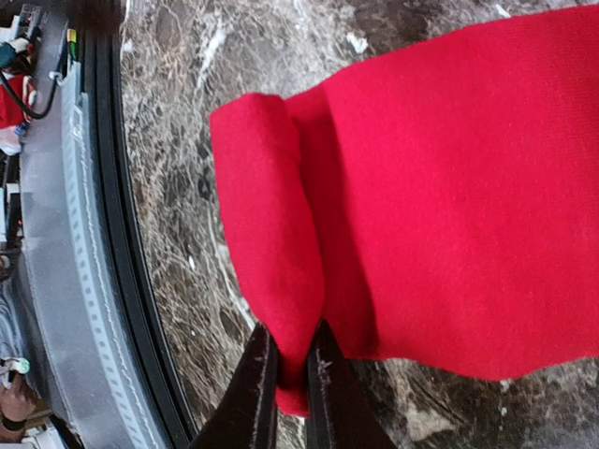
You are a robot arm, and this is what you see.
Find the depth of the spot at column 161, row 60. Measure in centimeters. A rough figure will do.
Looks like 14 centimeters.
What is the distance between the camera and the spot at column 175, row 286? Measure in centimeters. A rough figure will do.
Looks like 14 centimeters.
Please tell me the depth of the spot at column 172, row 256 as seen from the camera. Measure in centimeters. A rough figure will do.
Maybe 14 centimeters.
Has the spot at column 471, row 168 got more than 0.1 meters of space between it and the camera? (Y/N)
N
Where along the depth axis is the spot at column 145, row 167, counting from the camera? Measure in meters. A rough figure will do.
Roughly 0.15 meters.
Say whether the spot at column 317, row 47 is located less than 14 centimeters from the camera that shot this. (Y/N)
Y
